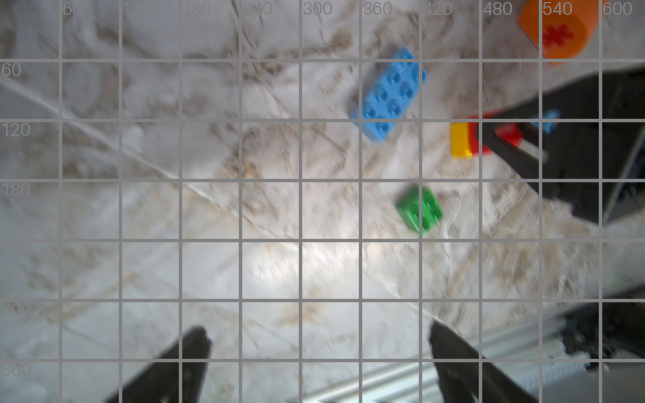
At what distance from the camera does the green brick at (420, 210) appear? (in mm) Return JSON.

{"value_mm": 214}

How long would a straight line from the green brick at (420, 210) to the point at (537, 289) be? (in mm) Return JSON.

{"value_mm": 248}

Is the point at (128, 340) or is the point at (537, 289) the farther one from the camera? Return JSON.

{"value": "point at (537, 289)"}

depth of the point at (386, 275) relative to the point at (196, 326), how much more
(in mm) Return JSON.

{"value_mm": 36}

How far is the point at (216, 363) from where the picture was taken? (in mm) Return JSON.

{"value_mm": 225}

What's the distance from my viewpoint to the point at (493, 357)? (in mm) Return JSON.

{"value_mm": 320}

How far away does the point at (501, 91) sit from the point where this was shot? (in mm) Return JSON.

{"value_mm": 230}

